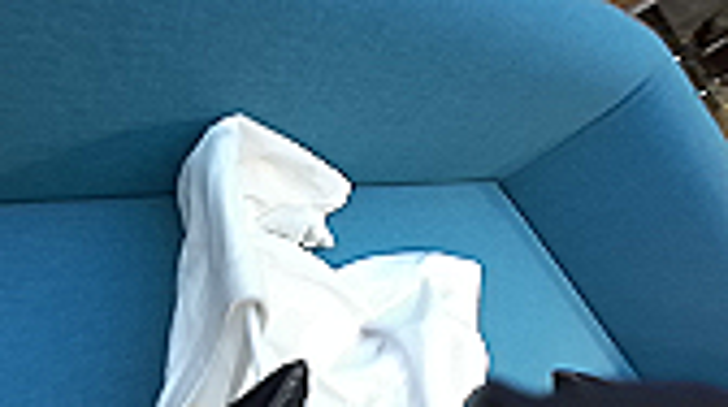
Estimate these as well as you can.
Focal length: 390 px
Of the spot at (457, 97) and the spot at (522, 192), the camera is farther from the spot at (522, 192).
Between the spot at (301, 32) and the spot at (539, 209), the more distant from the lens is the spot at (539, 209).
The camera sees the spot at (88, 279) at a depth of 0.36 m.
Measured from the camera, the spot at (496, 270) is 0.71 m away.
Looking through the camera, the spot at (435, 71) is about 0.40 m away.
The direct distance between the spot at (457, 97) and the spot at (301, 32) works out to 0.23 m.
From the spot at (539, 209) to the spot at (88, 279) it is 0.78 m.
